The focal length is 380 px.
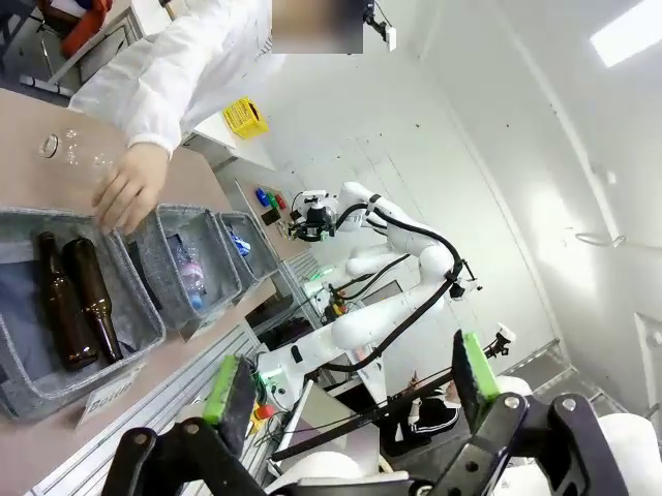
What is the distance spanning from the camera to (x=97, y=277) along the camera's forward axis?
1.514 feet

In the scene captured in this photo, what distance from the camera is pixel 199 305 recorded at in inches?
29.16

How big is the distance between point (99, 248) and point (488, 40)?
2.590 metres

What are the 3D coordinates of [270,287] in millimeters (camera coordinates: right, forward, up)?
(-229, 1351, -123)

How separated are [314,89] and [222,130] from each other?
80.08 inches

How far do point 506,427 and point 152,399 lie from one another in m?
0.644

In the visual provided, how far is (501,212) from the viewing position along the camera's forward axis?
3.528m

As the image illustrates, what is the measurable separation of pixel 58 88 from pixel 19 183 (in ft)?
6.077

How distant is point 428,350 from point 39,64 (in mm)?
4094

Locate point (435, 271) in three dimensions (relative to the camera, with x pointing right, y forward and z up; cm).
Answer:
(29.8, 106.5, -5.0)

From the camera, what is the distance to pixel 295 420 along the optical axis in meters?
1.116

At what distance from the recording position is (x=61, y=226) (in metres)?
0.452

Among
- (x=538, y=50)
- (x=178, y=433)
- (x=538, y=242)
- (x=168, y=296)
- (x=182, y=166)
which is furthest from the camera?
(x=538, y=242)

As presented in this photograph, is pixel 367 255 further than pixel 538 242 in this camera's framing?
No

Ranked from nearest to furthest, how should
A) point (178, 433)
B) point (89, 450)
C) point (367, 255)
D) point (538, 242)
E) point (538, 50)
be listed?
1. point (178, 433)
2. point (89, 450)
3. point (538, 50)
4. point (367, 255)
5. point (538, 242)

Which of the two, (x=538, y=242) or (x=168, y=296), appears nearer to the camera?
(x=168, y=296)

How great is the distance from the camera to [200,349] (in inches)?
28.42

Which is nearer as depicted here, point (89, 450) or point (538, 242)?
point (89, 450)

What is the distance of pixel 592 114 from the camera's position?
1603mm

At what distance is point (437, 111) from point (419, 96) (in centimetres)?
23.0

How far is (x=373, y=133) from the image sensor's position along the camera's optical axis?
3.609 m

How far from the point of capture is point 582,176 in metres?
2.015

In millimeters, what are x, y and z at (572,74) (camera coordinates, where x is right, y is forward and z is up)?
(1285, 1568, 964)
